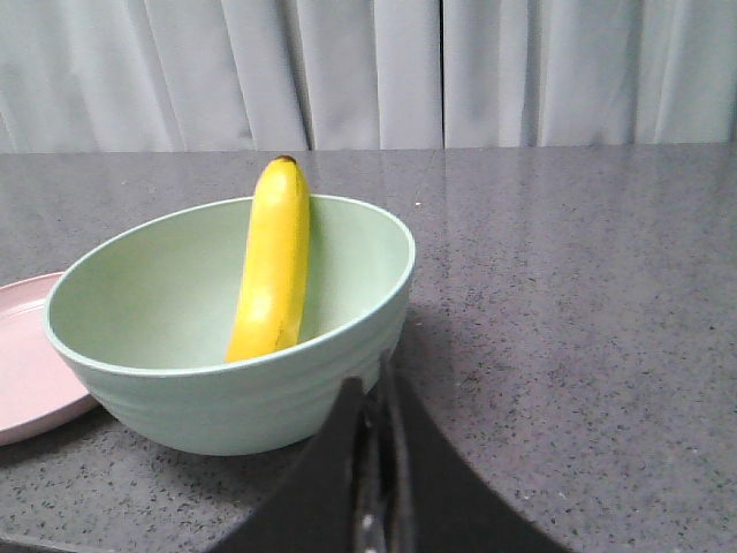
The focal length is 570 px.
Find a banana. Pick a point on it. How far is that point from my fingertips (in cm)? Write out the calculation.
Where the fingertips would meet: at (379, 418), depth ~ 11.7 cm
Banana: at (273, 269), depth ~ 34.6 cm
Forward = object depth - fingertip depth = 34.6 - 11.7 = 22.9 cm
Right of the fingertips ~ -5.9 cm
Down from the fingertips ~ -2.8 cm
Distance = sqrt(forward**2 + right**2 + down**2) = sqrt(22.9**2 + (-5.9)**2 + (-2.8)**2) = 23.8 cm
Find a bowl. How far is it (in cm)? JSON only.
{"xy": [220, 398], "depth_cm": 24.5}
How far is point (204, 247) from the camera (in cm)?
40.2
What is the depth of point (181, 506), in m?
0.293
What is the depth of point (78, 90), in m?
0.875
